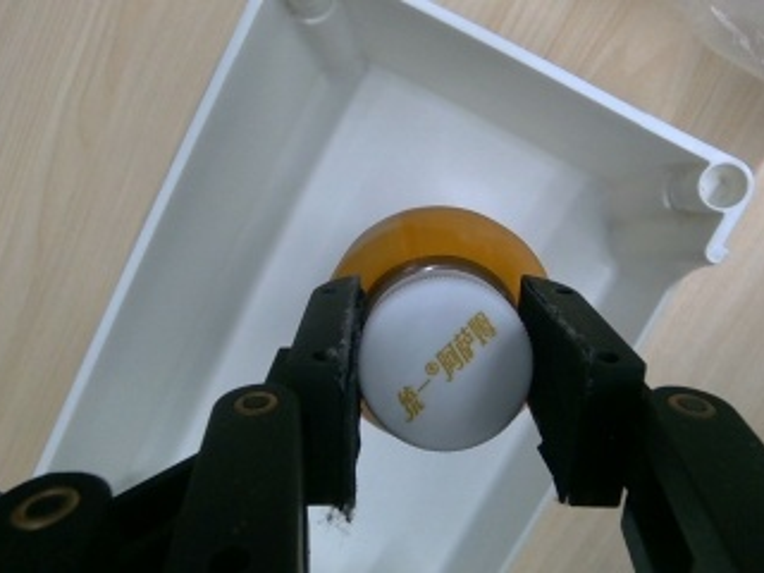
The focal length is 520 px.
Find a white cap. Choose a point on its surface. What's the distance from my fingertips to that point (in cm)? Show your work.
Where the fingertips would meet: at (440, 321), depth ~ 11.4 cm
White cap: at (447, 356), depth ~ 9.1 cm
Ahead = object depth - fingertip depth = 9.1 - 11.4 = -2.3 cm
Right of the fingertips ~ -0.1 cm
Down from the fingertips ~ 0.5 cm
Distance = sqrt(ahead**2 + right**2 + down**2) = sqrt((-2.3)**2 + (-0.1)**2 + 0.5**2) = 2.4 cm
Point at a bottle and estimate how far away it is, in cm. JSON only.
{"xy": [433, 280], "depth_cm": 9.0}
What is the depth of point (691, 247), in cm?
19.6
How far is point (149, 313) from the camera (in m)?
0.225
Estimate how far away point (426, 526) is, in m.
0.285
